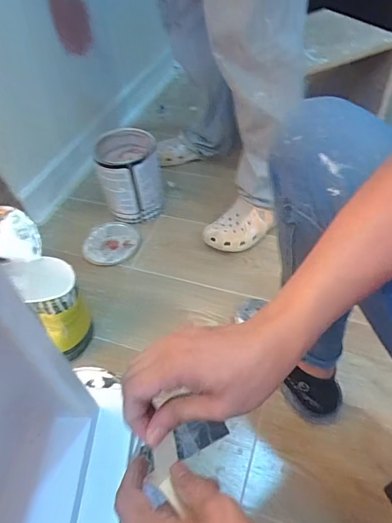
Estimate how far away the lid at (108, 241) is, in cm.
100.8
